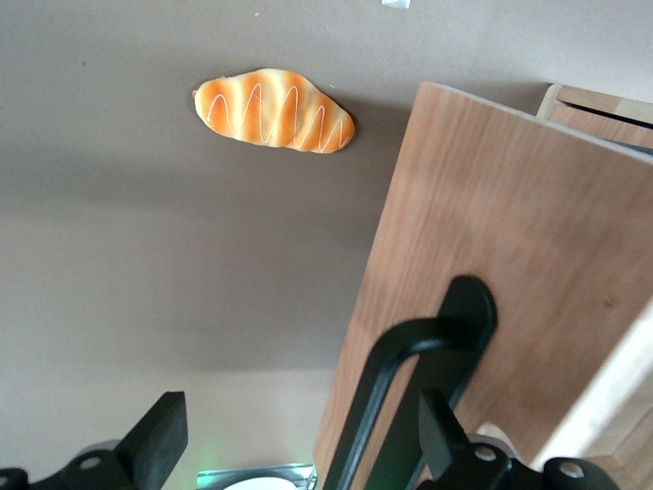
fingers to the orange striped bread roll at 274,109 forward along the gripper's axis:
17 cm.
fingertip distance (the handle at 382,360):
4 cm.
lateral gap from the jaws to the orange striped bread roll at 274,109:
Left by 3 cm.
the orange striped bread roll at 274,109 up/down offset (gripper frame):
Up by 14 cm.
